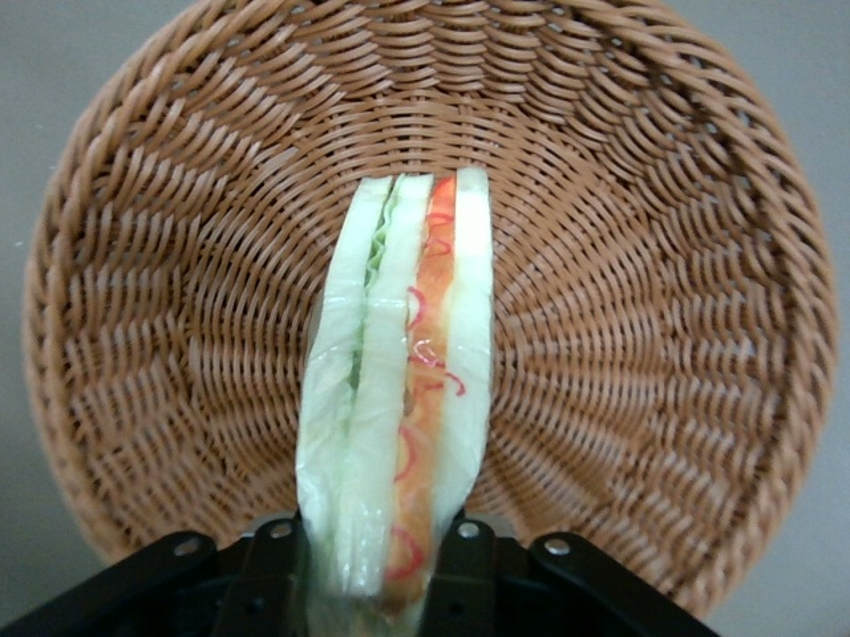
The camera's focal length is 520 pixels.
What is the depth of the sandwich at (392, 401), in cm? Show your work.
Actual span ≈ 5.1 cm
Endpoints: (301, 394), (489, 410)
Span in the image = sqrt((489 - 301)^2 + (410 - 394)^2) = 189 px
Distance = focal length * actual span / span in the image = 520 * 5.1 / 189 = 14.0 cm
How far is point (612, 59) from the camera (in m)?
0.175
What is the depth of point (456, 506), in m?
0.129
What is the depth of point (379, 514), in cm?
12.4
